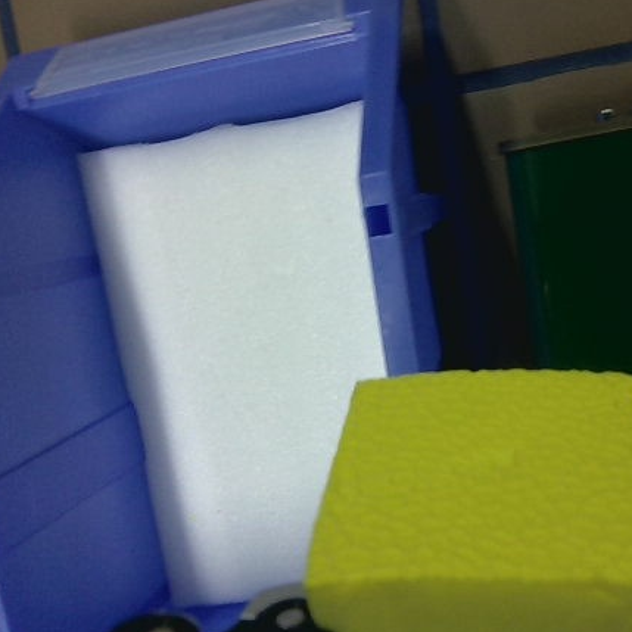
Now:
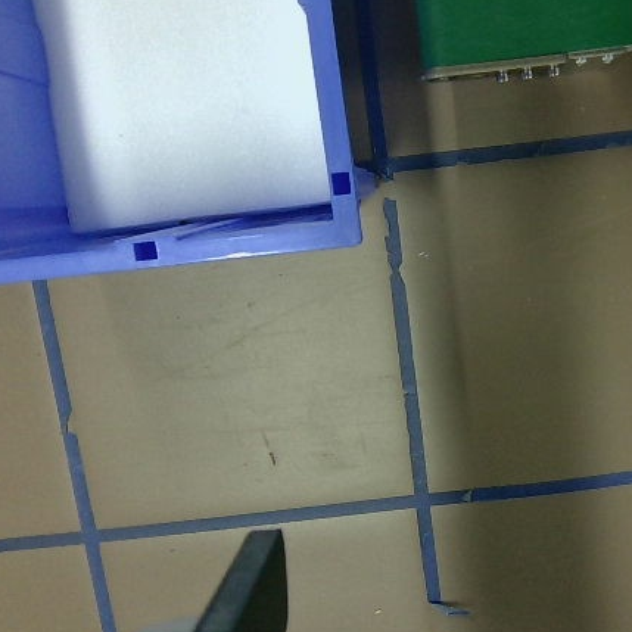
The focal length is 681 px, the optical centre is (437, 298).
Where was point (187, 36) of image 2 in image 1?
[284, 408]
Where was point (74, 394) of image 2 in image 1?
out of view
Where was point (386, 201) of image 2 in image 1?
hidden
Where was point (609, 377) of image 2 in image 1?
out of view
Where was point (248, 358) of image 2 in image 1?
out of view
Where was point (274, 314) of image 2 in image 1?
out of view
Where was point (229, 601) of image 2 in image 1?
on the gripper
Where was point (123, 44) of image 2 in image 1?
[217, 418]
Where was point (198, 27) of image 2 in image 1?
[295, 399]
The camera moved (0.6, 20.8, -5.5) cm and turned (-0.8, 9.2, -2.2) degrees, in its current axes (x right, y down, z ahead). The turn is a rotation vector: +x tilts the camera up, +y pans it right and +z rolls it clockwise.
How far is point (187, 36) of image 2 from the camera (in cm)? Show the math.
Same point in image 1: (284, 408)
Lens distortion: small
Corrected for the turn = (284, 408) rotated by (0.8, -9.2, 2.2) degrees = (160, 395)
Shift in y = 395 - 36 = 359 px
Pixels from centre = 395 - 298 = 97 px
Depth = (focal length × move down - pixels from centre × move ahead) / shift = (681 × 20.8 - 97 × (-5.5)) / 359 = (14164.8 - (-533.5)) / 359 = 14698.3 / 359 = 40.9 cm
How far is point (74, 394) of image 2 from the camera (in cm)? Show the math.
Same point in image 1: out of view, so can't triangulate
Depth by eye ≈ 47.6 cm
